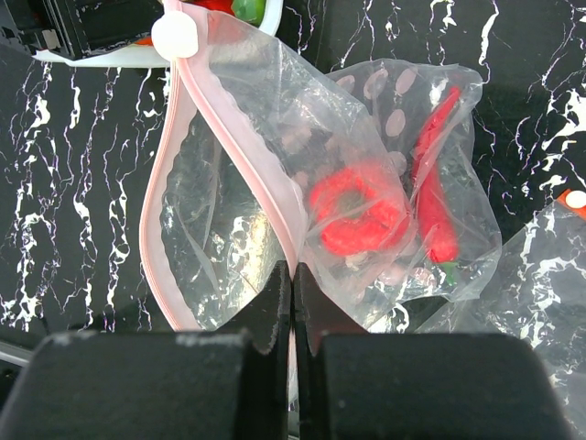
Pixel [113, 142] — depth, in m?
0.437 m.
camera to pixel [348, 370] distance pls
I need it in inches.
1.3 in.
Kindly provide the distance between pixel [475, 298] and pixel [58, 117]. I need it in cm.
53.5 cm.
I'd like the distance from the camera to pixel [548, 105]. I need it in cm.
33.0 cm.
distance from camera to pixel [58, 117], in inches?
17.9 in.
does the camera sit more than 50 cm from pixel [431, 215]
No.
